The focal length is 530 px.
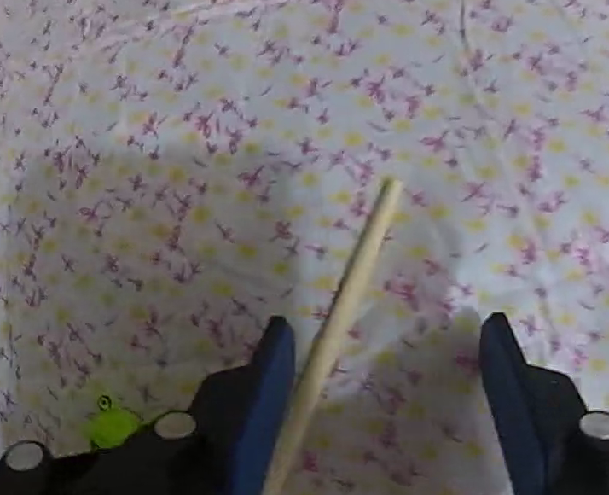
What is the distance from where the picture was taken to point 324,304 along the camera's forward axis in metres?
0.15

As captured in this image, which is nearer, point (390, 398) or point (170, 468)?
point (170, 468)

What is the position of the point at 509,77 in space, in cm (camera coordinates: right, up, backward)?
(6.6, 5.5, -15.5)

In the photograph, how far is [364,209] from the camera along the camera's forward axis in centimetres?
15.2

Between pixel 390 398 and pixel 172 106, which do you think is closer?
pixel 390 398

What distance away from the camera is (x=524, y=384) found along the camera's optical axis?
87 millimetres

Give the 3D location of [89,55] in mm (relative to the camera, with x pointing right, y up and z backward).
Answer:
(-88, 73, -186)

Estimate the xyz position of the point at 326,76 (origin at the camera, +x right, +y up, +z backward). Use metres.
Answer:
(0.006, 0.056, -0.166)

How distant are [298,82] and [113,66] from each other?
7.4 centimetres

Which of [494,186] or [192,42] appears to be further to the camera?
[192,42]

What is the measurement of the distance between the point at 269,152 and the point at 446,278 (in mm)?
66

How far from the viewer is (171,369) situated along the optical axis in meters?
0.15

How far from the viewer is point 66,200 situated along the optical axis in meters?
0.17

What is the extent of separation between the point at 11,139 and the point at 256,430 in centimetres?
15.9

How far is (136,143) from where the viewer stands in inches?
6.74

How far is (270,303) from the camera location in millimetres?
150

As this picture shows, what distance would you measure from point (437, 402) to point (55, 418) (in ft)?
0.39

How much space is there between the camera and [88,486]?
3.00 inches

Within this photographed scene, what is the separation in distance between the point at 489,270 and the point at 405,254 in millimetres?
24

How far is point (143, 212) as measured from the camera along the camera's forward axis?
16.4cm

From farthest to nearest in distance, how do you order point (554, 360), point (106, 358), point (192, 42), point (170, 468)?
1. point (192, 42)
2. point (106, 358)
3. point (554, 360)
4. point (170, 468)

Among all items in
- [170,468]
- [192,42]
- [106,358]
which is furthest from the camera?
[192,42]

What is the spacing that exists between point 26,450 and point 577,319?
137 mm
